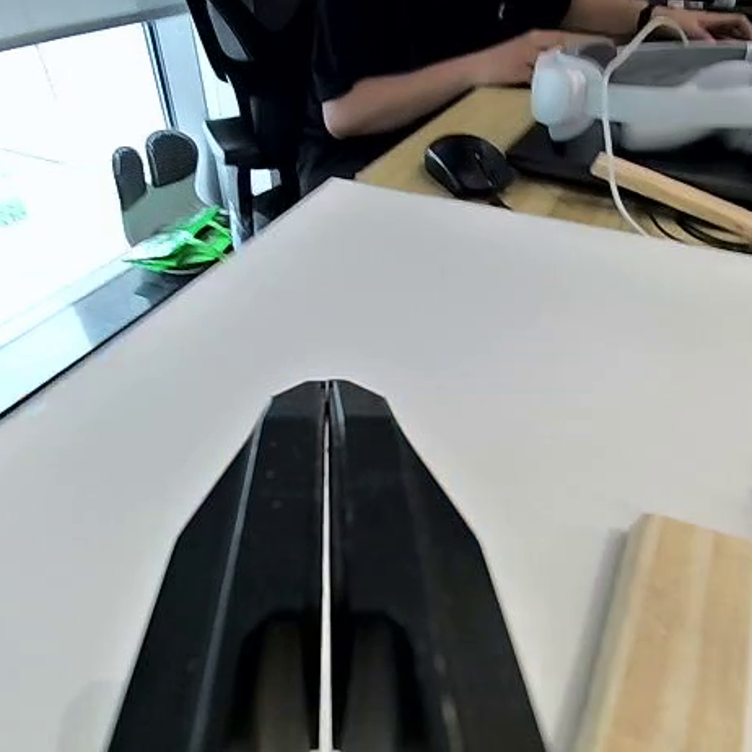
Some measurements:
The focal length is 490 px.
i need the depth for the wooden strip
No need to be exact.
0.39 m
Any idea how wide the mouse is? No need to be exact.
0.09 m
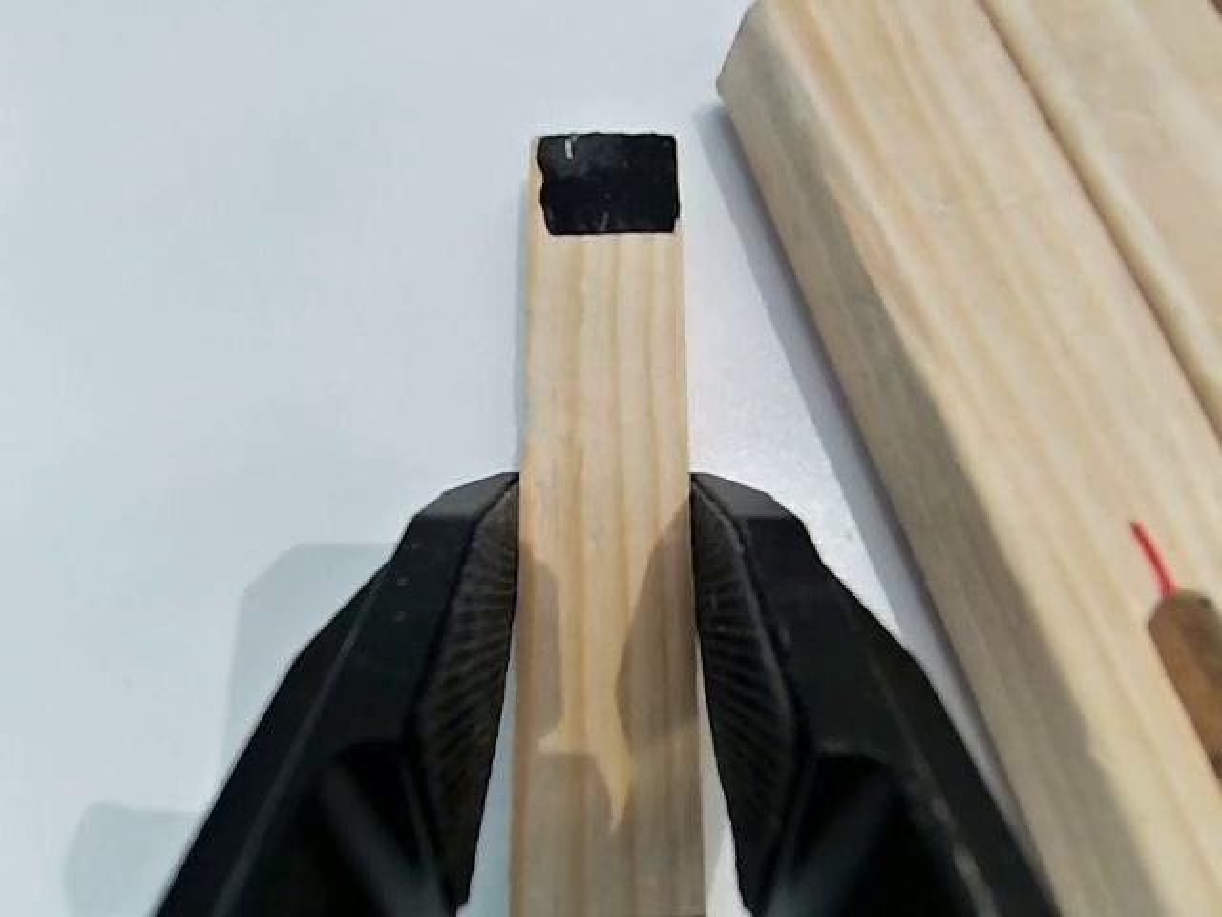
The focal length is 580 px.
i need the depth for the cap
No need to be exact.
0.10 m
